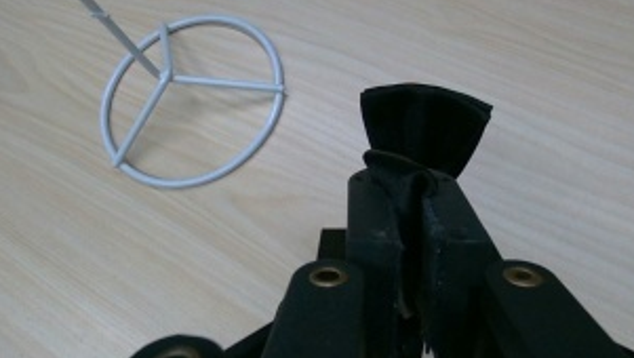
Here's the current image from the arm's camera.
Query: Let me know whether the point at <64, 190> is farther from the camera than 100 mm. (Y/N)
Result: Y
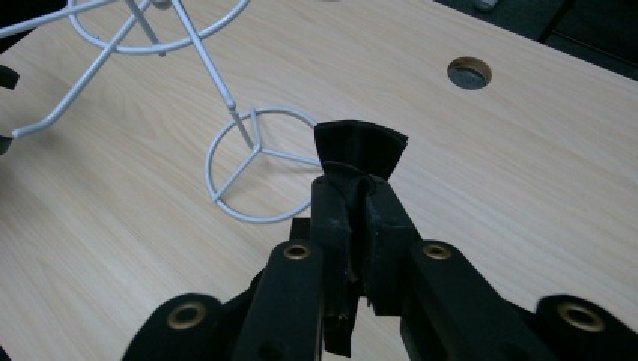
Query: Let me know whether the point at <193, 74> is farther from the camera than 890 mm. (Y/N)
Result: N
